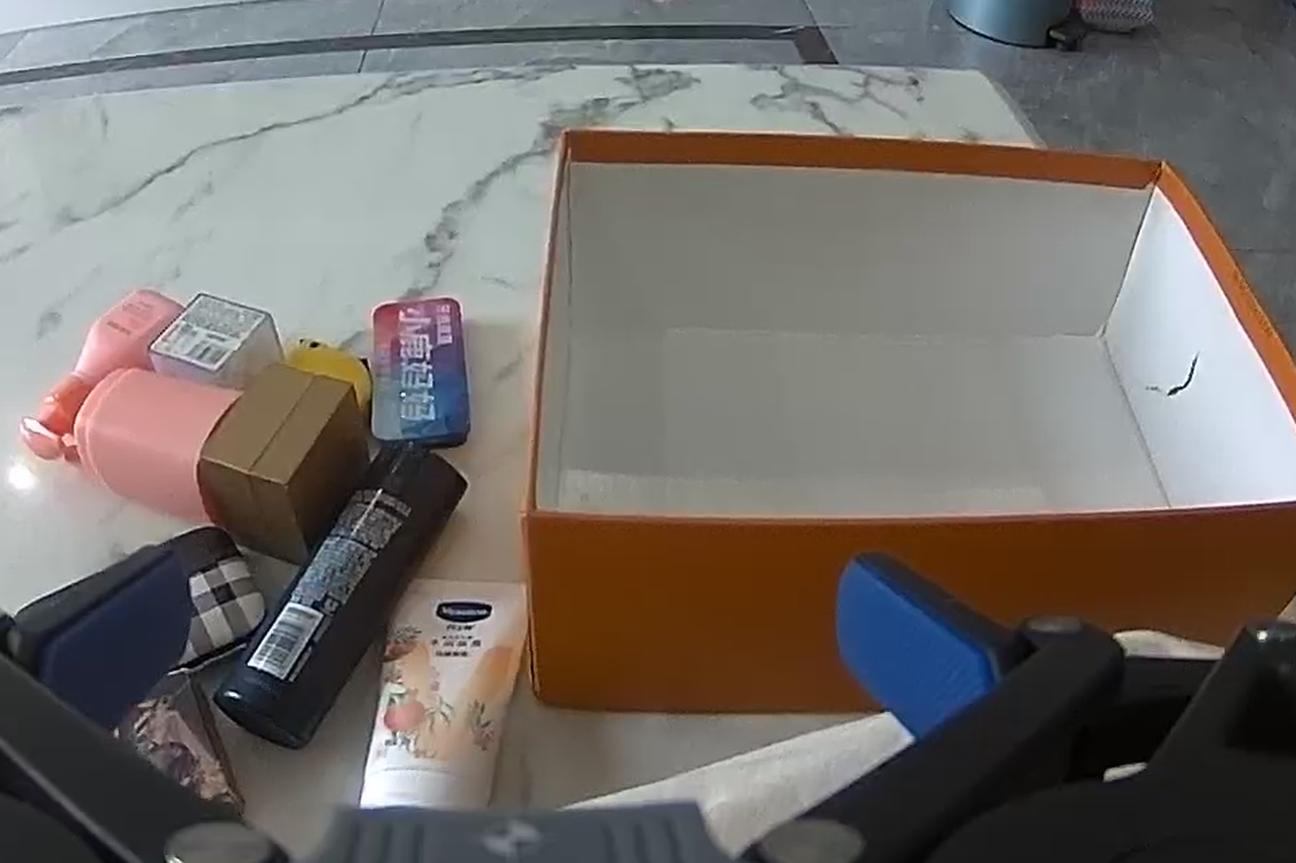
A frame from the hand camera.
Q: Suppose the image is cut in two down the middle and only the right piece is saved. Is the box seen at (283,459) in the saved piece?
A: no
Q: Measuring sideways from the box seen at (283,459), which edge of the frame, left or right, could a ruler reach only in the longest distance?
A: right
